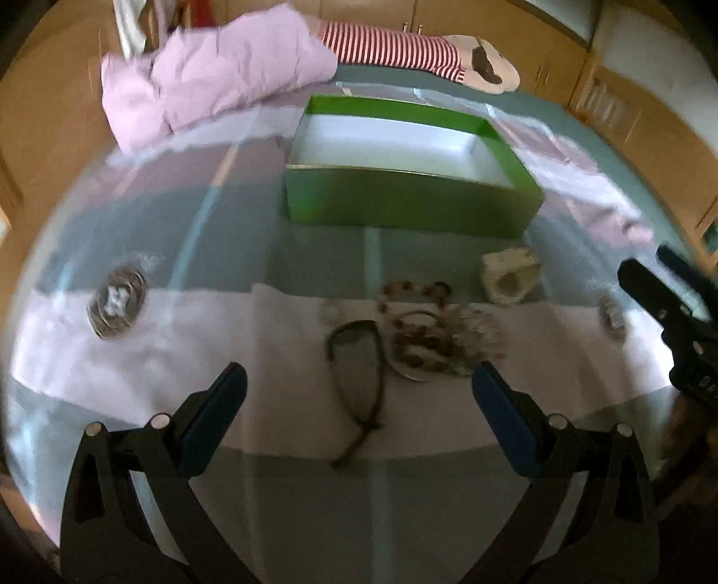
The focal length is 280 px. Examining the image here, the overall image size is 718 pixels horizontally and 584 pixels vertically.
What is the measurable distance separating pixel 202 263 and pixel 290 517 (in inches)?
9.26

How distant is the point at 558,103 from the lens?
101.5 centimetres

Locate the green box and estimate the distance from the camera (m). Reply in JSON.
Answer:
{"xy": [403, 202], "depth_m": 0.254}

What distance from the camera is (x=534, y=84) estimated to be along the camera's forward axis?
3.081 feet

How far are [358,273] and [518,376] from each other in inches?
6.96

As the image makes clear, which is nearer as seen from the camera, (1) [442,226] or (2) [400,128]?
(1) [442,226]

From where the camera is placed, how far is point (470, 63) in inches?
26.88

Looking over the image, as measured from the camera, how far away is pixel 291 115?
0.426m

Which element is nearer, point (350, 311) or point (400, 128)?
point (350, 311)

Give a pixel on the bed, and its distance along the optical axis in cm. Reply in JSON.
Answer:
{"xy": [135, 369], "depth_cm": 17.3}

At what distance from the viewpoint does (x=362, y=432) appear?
17.8 cm

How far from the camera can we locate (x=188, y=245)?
0.819 ft

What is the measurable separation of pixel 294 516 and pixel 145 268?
270mm

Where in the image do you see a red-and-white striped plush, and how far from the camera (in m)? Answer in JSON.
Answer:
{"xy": [390, 50], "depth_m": 0.679}

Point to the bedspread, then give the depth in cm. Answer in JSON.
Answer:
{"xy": [269, 252], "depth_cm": 25.5}

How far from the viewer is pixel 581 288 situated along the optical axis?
27.4cm

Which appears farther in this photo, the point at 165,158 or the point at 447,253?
the point at 165,158

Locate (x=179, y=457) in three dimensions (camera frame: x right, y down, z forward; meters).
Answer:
(-0.052, 0.050, 0.056)

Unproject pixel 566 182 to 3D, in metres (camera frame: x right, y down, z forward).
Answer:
(0.433, -0.215, 0.427)

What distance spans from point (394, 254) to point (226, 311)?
0.544 ft

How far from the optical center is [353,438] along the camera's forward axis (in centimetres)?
17.5
